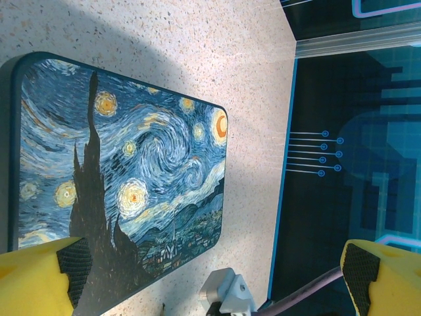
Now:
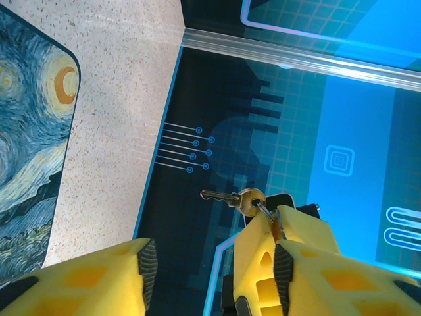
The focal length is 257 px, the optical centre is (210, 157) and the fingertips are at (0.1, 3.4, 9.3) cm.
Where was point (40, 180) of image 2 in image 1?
[215, 183]
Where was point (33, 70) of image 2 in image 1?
[208, 123]
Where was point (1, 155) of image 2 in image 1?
[199, 169]
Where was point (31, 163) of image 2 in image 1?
[211, 173]
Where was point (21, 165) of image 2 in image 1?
[207, 174]
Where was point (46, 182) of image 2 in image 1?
[217, 184]
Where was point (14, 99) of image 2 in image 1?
[202, 140]
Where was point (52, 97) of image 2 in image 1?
[216, 135]
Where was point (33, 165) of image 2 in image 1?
[211, 174]
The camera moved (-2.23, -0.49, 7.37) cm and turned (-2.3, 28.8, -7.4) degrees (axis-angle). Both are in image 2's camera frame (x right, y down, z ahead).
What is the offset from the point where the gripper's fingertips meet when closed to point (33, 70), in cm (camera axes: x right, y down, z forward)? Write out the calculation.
Match in image 1: (208, 123)
Lens distortion: small
With the camera's turn undone = (208, 123) rotated by (2.3, -28.8, 7.4) degrees = (72, 97)
Parallax in x = 72 − 33 = 39 px
Pixels from centre = 72 − 210 = -138 px
Depth = (focal length × move right − pixels from centre × move ahead) ÷ parallax = (257 × (-2.23) − (-138) × 7.37) ÷ 39 = (-573.11 − (-1017.06)) ÷ 39 = 443.95 ÷ 39 = 11.4 cm
Right of the camera = (x − centre x) × depth ÷ focal length = (33 − 210) × 11.4 ÷ 257 = -7.9 cm
Down from the camera = (y − centre y) × depth ÷ focal length = (70 − 157) × 11.4 ÷ 257 = -3.9 cm
From the fingertips = (right, down, depth) − fingertips = (-7.9, -3.9, 11.4) − (0.1, 3.4, 9.3) = (-8.0, -7.3, 2.1) cm
Is that point where the fingertips would close? no
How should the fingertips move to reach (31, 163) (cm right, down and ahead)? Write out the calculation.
Match in image 1: (211, 173)
Lens distortion: small
With the camera's turn undone = (211, 173) rotated by (2.3, -28.8, 7.4) degrees = (69, 155)
Parallax in x = 69 − 31 = 38 px
Pixels from centre = 69 − 210 = -141 px
Depth = (focal length × move right − pixels from centre × move ahead) ÷ parallax = (257 × (-2.23) − (-141) × 7.37) ÷ 38 = (-573.11 − (-1039.17)) ÷ 38 = 466.06 ÷ 38 = 12.3 cm
Right of the camera = (x − centre x) × depth ÷ focal length = (31 − 210) × 12.3 ÷ 257 = -8.6 cm
Down from the camera = (y − centre y) × depth ÷ focal length = (163 − 157) × 12.3 ÷ 257 = 0.3 cm
From the fingertips = (right, down, depth) − fingertips = (-8.6, 0.3, 12.3) − (0.1, 3.4, 9.3) = (-8.7, -3.1, 3.0) cm
Is that point where the fingertips would close? no
